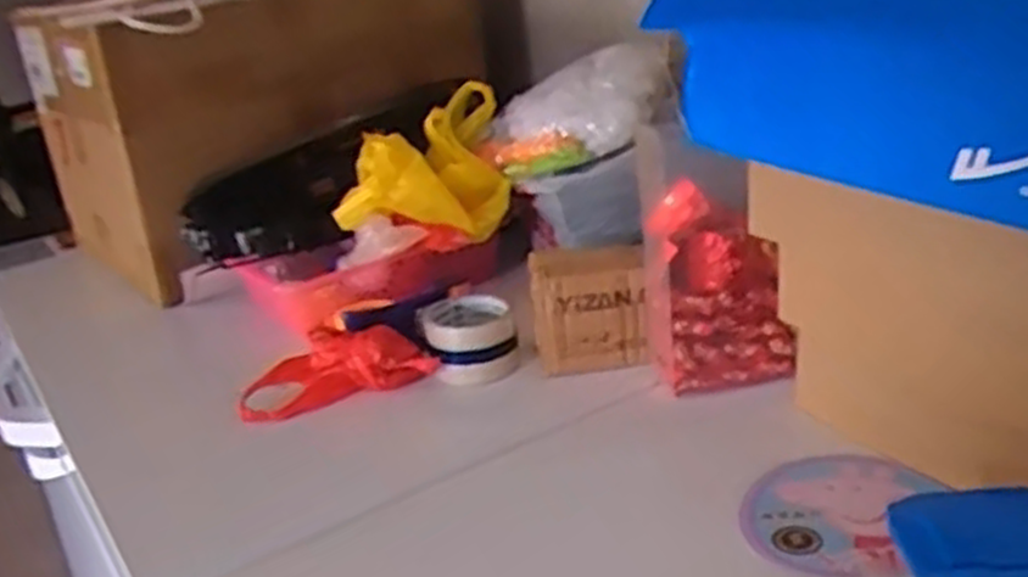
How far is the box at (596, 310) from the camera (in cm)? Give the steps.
Edge pixels: (588, 248), (588, 371)
Physical size ≈ 12.0 cm
Apparent size = 371 - 248 = 123 px
Focal length ≈ 980 px
Distance = focal length · physical size / apparent size = 980 · 12.0 / 123 = 95.6 cm
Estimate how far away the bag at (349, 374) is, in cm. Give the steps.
Edge pixels: (238, 414), (437, 359)
Physical size ≈ 20.0 cm
Apparent size = √((437 - 238)² + (414 - 359)²) = 206 px
Distance = focal length · physical size / apparent size = 980 · 20.0 / 206 = 95.1 cm
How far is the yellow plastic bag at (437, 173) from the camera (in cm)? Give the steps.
Edge pixels: (332, 213), (507, 213)
Physical size ≈ 19.8 cm
Apparent size = 507 - 332 = 175 px
Distance = focal length · physical size / apparent size = 980 · 19.8 / 175 = 110.9 cm
